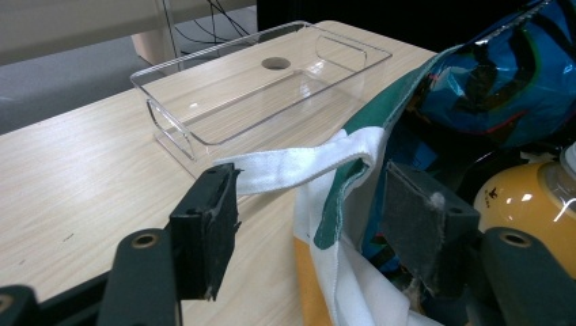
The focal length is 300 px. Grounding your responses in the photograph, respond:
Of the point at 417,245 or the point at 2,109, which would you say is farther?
the point at 2,109

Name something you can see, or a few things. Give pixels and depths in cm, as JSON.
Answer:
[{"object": "bottle", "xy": [522, 197], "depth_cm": 11.6}]

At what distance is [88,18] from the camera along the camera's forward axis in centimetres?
124.4

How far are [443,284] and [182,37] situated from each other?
7.691 feet

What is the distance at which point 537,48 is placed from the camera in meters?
0.11

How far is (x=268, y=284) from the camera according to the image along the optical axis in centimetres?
22.5

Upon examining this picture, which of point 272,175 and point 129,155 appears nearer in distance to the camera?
point 272,175

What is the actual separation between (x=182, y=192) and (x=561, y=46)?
0.28 metres

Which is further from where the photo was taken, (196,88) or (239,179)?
(196,88)

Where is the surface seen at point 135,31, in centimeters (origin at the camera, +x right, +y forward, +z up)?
(-73.2, 140.3, 63.1)

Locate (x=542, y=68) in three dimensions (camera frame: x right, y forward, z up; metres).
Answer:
(0.098, 0.112, 0.037)

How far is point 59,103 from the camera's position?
5.021 feet

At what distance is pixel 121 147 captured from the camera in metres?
0.33

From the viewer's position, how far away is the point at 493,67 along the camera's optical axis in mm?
121

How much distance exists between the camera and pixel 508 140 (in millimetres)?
134

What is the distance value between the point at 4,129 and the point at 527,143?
1.89 m

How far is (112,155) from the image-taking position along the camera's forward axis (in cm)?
32.4

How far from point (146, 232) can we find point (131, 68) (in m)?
2.09
